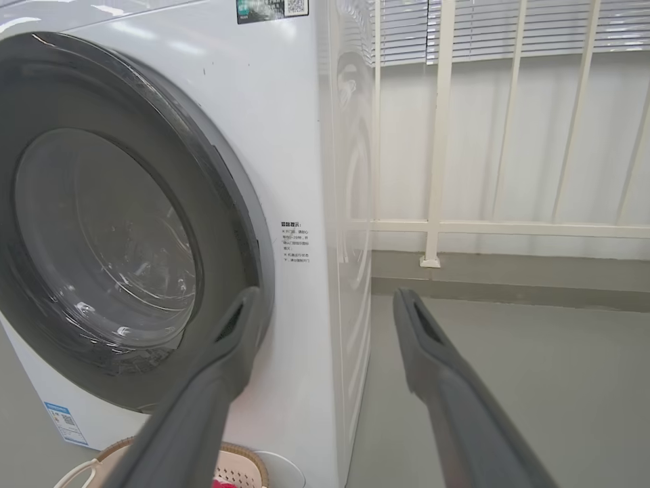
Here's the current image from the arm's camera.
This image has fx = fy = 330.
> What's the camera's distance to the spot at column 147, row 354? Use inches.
18.8 inches
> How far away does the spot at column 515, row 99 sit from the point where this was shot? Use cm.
114.8 centimetres
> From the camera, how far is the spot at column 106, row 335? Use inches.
19.9 inches
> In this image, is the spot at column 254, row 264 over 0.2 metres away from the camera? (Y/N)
Y
